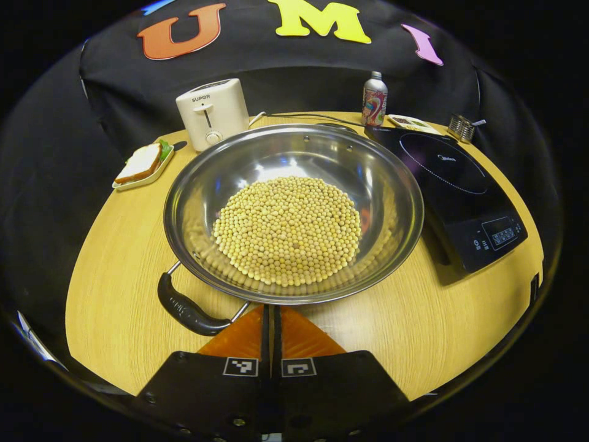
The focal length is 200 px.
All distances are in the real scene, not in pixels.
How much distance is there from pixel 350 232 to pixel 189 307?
17.5cm

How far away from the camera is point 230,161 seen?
0.751 ft

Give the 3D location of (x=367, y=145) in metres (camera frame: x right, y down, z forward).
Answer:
(0.090, -0.104, 0.211)

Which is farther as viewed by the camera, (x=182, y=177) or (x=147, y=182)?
(x=147, y=182)

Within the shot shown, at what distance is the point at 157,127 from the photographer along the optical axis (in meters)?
0.487

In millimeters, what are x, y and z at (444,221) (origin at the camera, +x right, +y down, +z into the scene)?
(174, 0, 178)

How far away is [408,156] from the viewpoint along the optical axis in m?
0.254

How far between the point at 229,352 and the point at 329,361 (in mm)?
52

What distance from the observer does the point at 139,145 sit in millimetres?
507

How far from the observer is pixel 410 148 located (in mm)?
271

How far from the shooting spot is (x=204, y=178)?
0.207 meters

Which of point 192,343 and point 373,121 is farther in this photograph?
point 373,121

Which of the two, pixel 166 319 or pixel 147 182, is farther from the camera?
pixel 147 182

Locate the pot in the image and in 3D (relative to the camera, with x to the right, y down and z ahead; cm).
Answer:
(294, 212), at (0.0, -1.2, 22.4)

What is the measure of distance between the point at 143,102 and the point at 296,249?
2.362ft

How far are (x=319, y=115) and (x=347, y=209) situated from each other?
39.8 centimetres

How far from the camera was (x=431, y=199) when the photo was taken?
20.0cm

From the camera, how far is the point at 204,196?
206mm
